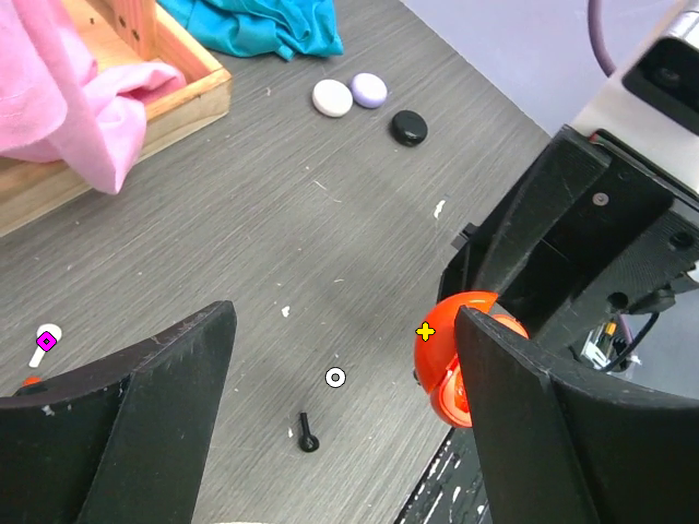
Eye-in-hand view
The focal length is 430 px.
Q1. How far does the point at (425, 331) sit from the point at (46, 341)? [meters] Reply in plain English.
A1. A straight line from the point at (46, 341) to the point at (425, 331) would be 0.303 metres long.

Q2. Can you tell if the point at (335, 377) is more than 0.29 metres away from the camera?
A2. yep

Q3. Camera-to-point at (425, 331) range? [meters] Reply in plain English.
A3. In camera coordinates, the point at (425, 331) has a depth of 0.161 metres.

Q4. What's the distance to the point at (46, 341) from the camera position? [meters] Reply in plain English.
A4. The point at (46, 341) appears at a camera distance of 0.319 metres.

